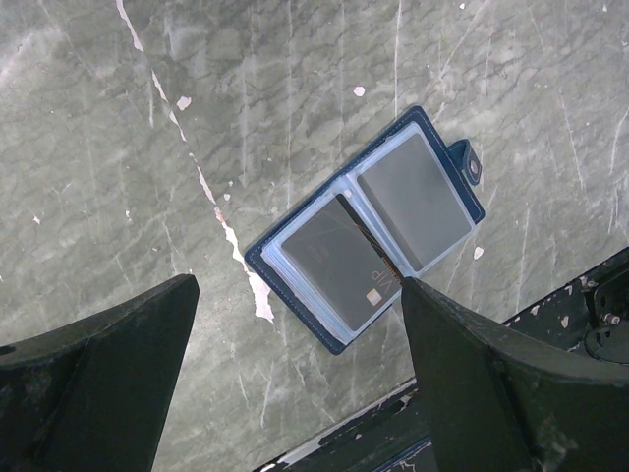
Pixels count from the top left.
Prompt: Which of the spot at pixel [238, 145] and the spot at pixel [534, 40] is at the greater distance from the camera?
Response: spot at pixel [534, 40]

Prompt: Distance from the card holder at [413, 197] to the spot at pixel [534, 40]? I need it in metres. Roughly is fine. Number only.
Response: 0.16

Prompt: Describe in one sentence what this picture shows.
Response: An open blue card holder with clear pockets and a dark card inside lies on a worn, marbled grey surface, between two dark gripper fingers.

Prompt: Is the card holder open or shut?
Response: The card holder is lying open.

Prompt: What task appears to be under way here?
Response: The gripper seems to be reaching for or handling the card holder.

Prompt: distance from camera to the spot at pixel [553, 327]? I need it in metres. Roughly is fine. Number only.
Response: 0.35

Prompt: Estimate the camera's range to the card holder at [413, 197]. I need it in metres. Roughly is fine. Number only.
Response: 0.27

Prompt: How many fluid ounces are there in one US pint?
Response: There are 16 US fluid ounces in one US pint.

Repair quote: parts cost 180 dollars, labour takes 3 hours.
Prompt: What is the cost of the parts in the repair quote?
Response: 180 dollars

